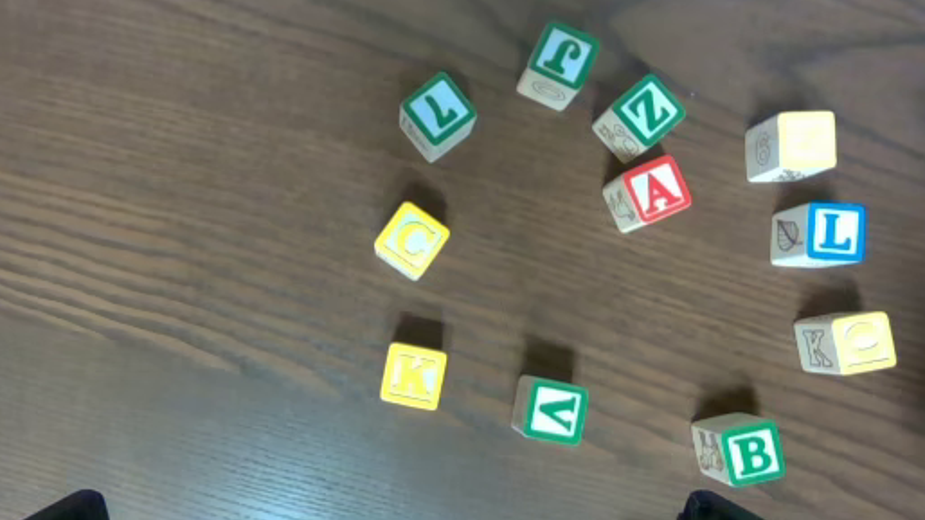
Prompt: width of the yellow-faced cube at pixel (x=413, y=238)? Round it.
Response: To fit around the yellow-faced cube at pixel (x=413, y=238), the fingers should spread 0.03 metres.

